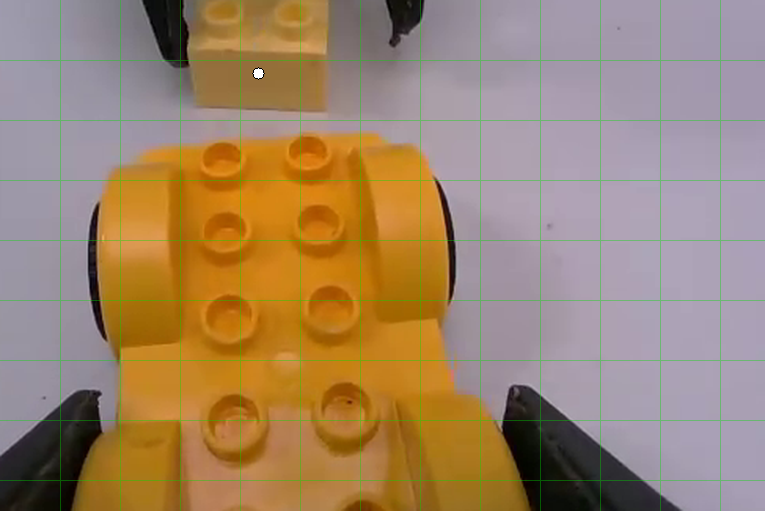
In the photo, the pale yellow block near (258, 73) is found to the left of the gripper.
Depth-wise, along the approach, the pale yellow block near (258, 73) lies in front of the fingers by 7.5 cm.
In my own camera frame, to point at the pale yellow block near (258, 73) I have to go up.
